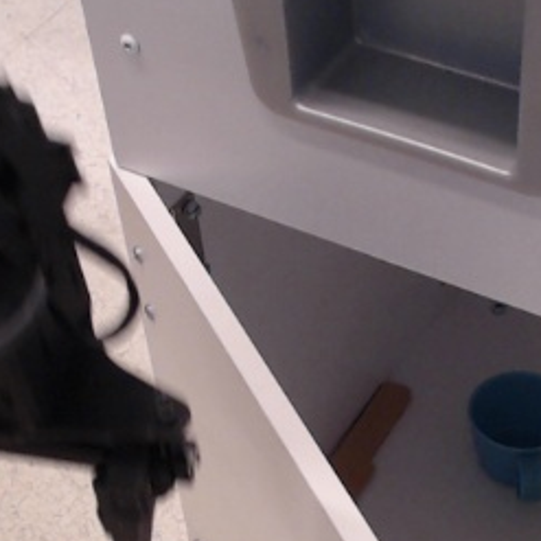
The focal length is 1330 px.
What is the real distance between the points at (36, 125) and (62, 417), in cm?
8.3
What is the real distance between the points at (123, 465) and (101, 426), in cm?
1.5
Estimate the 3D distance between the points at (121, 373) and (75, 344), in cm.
1.6
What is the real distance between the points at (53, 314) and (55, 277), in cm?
1.0
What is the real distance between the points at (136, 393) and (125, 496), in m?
0.030
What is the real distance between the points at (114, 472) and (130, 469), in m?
0.004
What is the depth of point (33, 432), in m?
0.357
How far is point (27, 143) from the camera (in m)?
0.295
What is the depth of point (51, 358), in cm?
35.3
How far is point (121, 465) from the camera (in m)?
0.367
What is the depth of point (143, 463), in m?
0.367
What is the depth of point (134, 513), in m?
0.379
